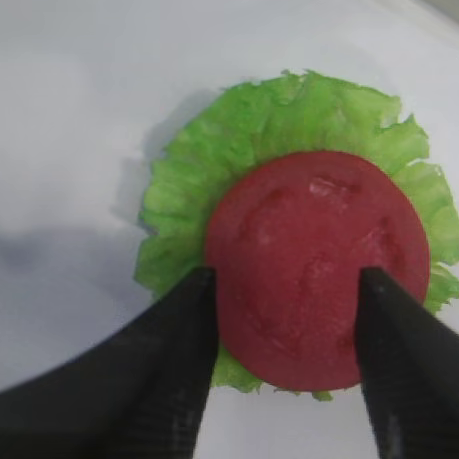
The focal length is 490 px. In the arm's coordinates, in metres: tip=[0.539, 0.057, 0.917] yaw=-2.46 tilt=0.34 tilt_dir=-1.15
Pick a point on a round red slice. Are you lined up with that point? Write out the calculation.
Round red slice: pixel (313, 218)
Spot straight below the gripper: (280, 281)
Offset right in the image: about 0.010 m
Offset up in the image: about 0.019 m
Image right, in the arm's axes = (cos(yaw), sin(yaw)) = (cos(-2.46), sin(-2.46)) = (-0.777, -0.630)
Image up, in the arm's axes = (-sin(yaw), cos(yaw)) = (0.630, -0.777)
Move = offset right * image right + offset up * image up = 0.010 * (-0.777, -0.630) + 0.019 * (0.630, -0.777) = (0.004, -0.021) m
Target = tip + move = (0.539, 0.057) + (0.004, -0.021) = (0.543, 0.036) m
Length of the move = sqrt(0.004^2 + (-0.021)^2) = 0.021 m
Lined up (within 0.02 m)? 0.021 >= 0.02, so no
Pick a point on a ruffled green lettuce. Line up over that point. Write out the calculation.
Ruffled green lettuce: pixel (264, 121)
Spot straight below the gripper: (280, 281)
Offset right in the image: about -0.005 m
Offset up in the image: about 0.051 m
Image right, in the arm's axes = (cos(yaw), sin(yaw)) = (cos(-2.46), sin(-2.46)) = (-0.777, -0.630)
Image up, in the arm's axes = (-sin(yaw), cos(yaw)) = (0.630, -0.777)
Move = offset right * image right + offset up * image up = -0.005 * (-0.777, -0.630) + 0.051 * (0.630, -0.777) = (0.036, -0.036) m
Target = tip + move = (0.539, 0.057) + (0.036, -0.036) = (0.575, 0.021) m
Length of the move = sqrt(0.036^2 + (-0.036)^2) = 0.051 m
Already lined up (within 0.02 m)? 0.051 >= 0.02, so no
